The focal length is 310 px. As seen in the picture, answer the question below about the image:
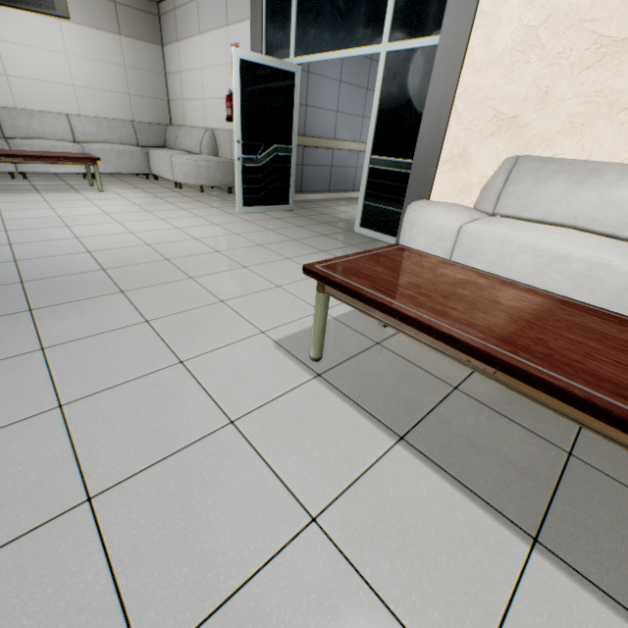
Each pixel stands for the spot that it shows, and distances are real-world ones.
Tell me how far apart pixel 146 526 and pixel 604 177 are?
11.0 ft

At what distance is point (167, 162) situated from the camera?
6.16 m

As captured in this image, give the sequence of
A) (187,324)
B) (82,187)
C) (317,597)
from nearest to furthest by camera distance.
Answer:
1. (317,597)
2. (187,324)
3. (82,187)

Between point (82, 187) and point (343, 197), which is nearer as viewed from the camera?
point (82, 187)

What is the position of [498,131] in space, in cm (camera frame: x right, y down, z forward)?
(168, -165, 285)

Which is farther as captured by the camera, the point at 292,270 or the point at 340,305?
the point at 292,270

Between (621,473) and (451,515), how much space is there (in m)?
0.79

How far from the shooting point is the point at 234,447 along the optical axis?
1194mm

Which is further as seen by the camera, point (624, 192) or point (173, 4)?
point (173, 4)

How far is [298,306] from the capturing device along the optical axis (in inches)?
89.1

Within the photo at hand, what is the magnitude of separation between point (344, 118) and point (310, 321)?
5912mm

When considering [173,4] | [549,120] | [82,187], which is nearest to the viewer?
[549,120]

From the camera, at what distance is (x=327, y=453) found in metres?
1.21

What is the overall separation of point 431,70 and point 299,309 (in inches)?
115

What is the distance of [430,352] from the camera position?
6.20 feet

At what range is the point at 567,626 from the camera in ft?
2.68

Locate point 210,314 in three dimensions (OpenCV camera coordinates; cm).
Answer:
(-68, 0, 205)

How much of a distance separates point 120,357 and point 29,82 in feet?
24.6

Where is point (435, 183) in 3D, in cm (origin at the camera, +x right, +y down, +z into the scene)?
(130, -140, 338)

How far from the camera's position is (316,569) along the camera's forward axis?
0.88 metres

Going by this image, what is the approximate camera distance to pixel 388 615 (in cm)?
80

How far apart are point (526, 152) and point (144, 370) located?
3.39 metres

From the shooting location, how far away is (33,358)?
1.53 meters
